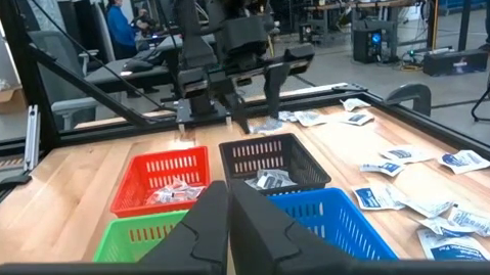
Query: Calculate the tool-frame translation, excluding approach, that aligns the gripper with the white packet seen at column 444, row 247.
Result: Right 21.8 centimeters, then down 14.9 centimeters
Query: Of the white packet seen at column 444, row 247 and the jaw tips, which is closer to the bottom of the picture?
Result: The white packet seen at column 444, row 247
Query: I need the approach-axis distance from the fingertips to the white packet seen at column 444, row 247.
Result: 15.5 centimeters
